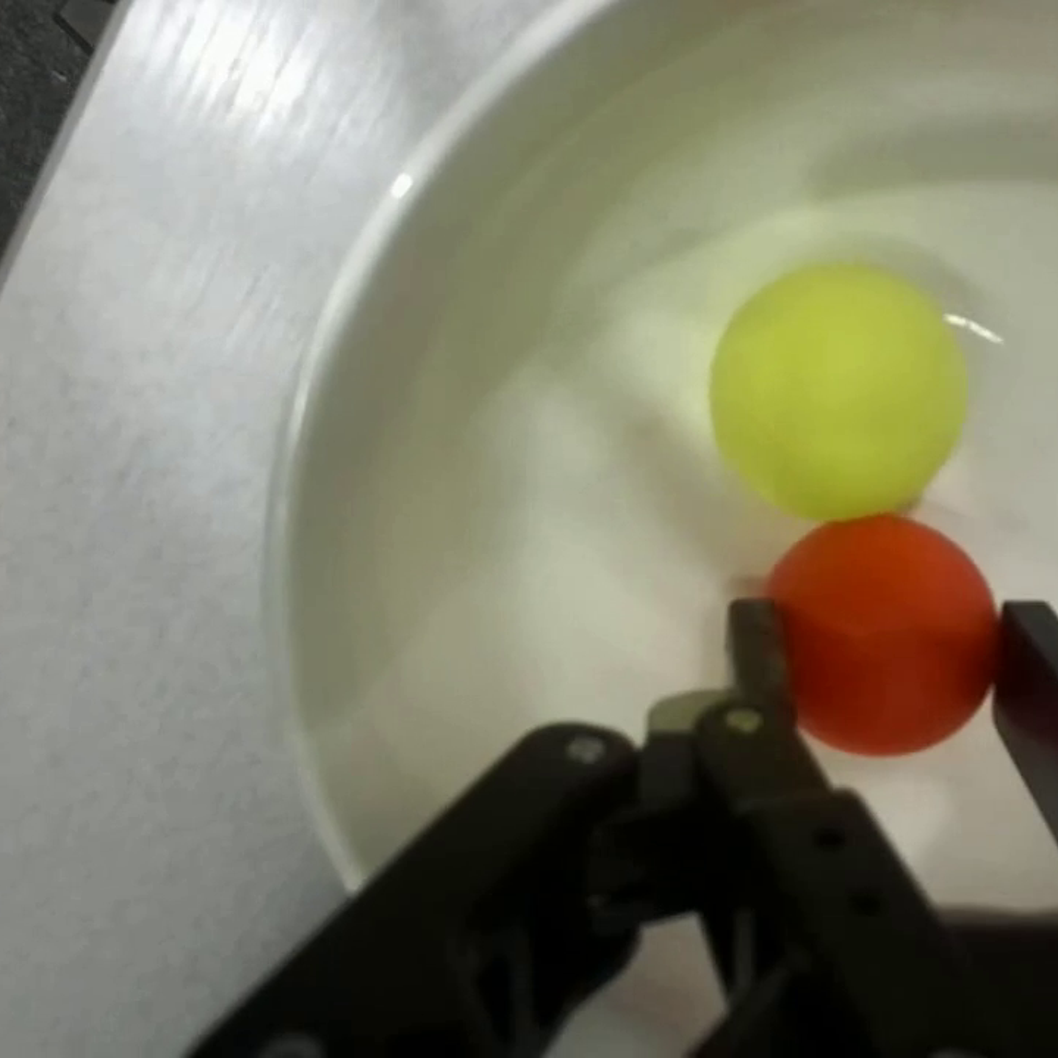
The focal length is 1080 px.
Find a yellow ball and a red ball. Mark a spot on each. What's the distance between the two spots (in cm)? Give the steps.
Yellow ball: pixel (839, 369), depth ≈ 15.1 cm
Red ball: pixel (879, 592), depth ≈ 16.1 cm
Gap in the image plane ≈ 3.3 cm
Depth gap = 16.1 − 15.1 = 1.0 cm
Straight-line distance = √(gap in the image plane² + depth gap²) = √(3.3² + 1.0²) = 3.4 cm
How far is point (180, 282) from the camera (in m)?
0.190
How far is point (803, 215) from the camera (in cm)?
17.1
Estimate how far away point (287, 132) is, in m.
0.183
